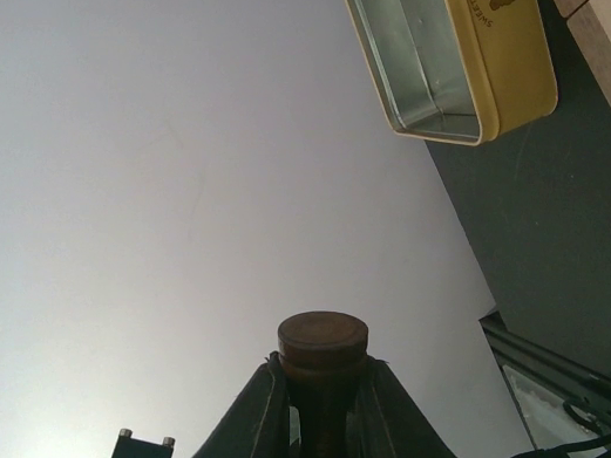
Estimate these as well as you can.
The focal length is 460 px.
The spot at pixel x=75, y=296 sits 59.8 centimeters from the camera.
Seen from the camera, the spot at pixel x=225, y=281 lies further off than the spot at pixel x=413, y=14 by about 18.5 centimeters.
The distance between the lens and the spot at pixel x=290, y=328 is 8.9 centimeters.
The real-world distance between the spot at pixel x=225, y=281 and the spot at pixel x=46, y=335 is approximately 24.2 centimeters.
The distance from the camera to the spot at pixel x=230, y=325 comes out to 61.2 centimeters.
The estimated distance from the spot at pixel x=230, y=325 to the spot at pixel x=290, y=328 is 54.2 centimeters.
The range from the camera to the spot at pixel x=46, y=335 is 59.6 centimeters.
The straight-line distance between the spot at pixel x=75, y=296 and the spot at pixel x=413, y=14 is 52.4 centimeters.
